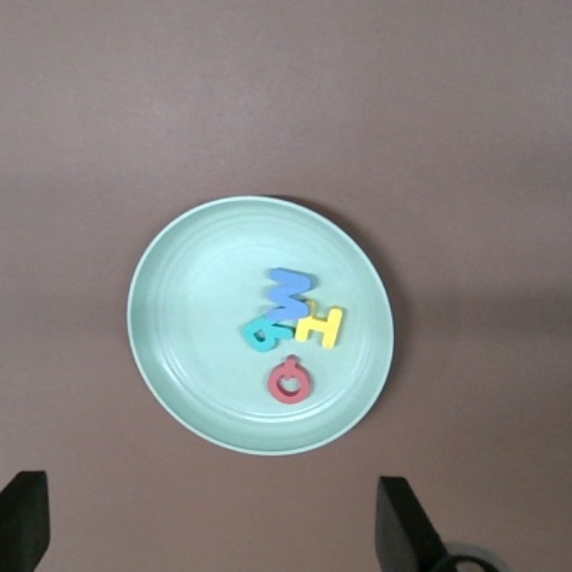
- Vertically, in the tool's frame, how far is it from the tool tip's line to the mint green plate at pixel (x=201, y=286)? Reply in plain English.
- Looks like 1.7 in up.
- How far ahead, along the approach direction, is the mint green plate from the gripper fingers? Reply in plain English.
- Roughly 10.7 in ahead of the tips.
- Is it a move to the right to line the TCP up with the mint green plate?
- no
